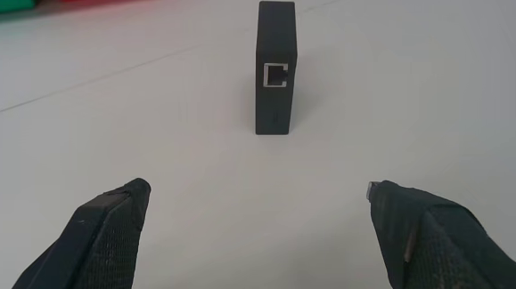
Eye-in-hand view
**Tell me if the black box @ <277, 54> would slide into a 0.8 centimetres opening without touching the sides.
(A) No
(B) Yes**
(A) No

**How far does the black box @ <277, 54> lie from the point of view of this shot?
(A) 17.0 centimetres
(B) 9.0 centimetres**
(A) 17.0 centimetres

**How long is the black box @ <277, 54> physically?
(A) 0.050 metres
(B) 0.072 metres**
(B) 0.072 metres

